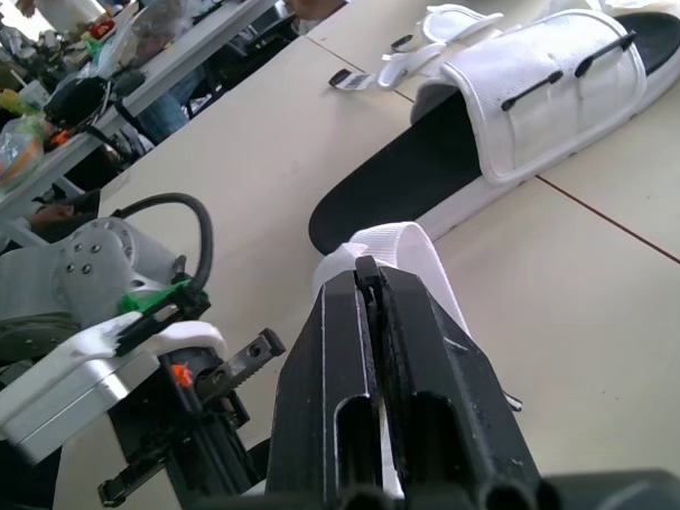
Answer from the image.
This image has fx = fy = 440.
**Question:** Guess how far the narrow white strap at (392, 243) is from the lens. Roughly is fine.
**Answer:** Around 14cm.

**Question:** Tell me the distance between the camera and the surface at (186, 7). Roughly is fine.
**Answer:** Around 120cm.

**Question:** How distant is the surface at (42, 439) from the narrow white strap at (392, 243)? Roughly is fine.
**Answer:** Around 12cm.

**Question:** I want to know how far the surface at (178, 423) is from the surface at (186, 7). Roughly is fine.
**Answer:** Around 132cm.

**Question:** 19cm: is the surface at (5, 405) farther than that from the camera? Write 1 for yes and 0 for no.
**Answer:** 0

